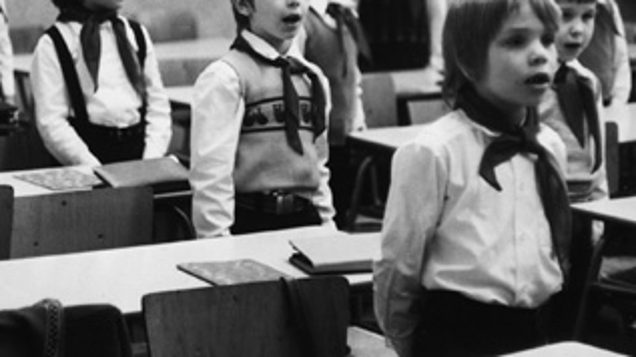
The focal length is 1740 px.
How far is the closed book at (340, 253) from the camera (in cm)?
381.6
